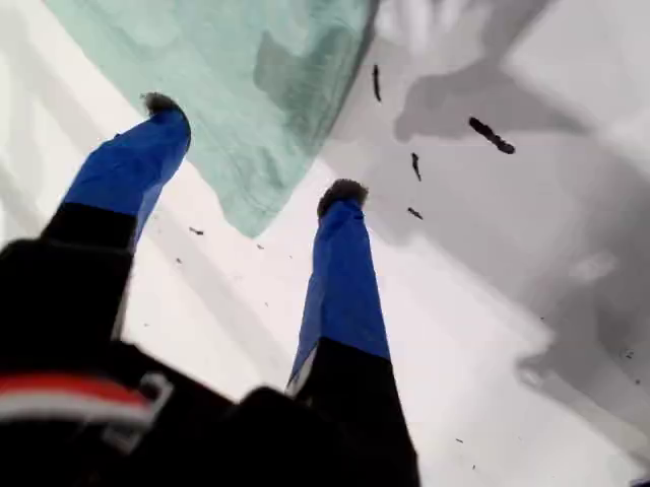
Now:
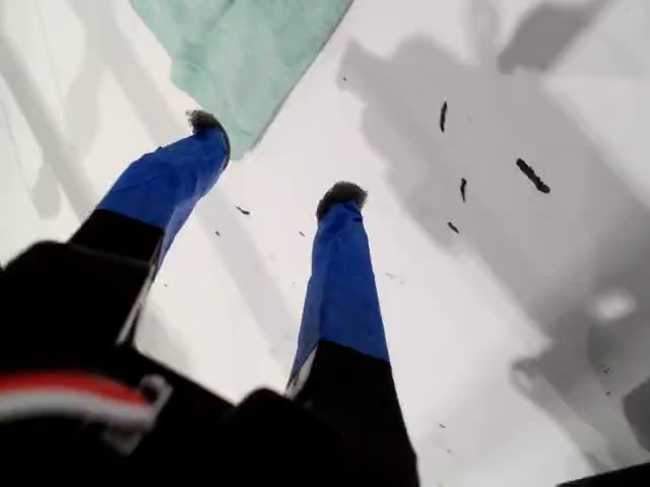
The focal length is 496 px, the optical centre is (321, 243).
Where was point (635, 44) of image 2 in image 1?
out of view
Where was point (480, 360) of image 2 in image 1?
[480, 362]
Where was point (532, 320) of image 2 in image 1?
[528, 307]
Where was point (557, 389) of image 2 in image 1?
[574, 384]
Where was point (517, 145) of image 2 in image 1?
[465, 102]
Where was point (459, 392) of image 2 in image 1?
[464, 400]
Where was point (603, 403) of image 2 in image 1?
[634, 393]
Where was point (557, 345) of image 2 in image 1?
[561, 336]
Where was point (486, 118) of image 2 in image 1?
[422, 76]
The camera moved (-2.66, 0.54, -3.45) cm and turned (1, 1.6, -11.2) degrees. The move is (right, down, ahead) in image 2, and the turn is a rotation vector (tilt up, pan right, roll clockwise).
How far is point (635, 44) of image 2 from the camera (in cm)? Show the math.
Same point in image 1: out of view, so can't triangulate
Depth ≈ 15.0 cm
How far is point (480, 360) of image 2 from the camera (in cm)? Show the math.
Same point in image 1: (480, 362)
Lens distortion: small
Without the rotation = (480, 362) rotated by (-1, -1.6, 11.2) degrees = (439, 397)
Parallax in x = 439 - 480 = -41 px
Pixels from centre = 439 - 321 = 118 px
Depth = (focal length × move right - pixels from centre × move ahead) / parallax = (496 × (-2.66) - 118 × (-3.45)) / (-41) = (-1319.36 - (-407.1)) / (-41) = -912.26 / (-41) = 22.3 cm
